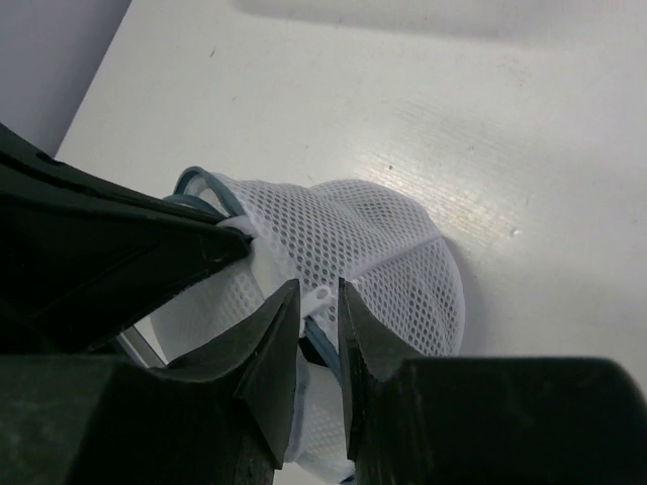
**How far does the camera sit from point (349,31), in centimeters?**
37

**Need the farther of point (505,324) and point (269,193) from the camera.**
point (505,324)

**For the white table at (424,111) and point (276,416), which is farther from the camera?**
white table at (424,111)

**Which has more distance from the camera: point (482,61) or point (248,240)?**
point (482,61)

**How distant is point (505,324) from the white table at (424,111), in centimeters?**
17

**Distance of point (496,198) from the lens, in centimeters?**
28

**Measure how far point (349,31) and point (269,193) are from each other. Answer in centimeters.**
25

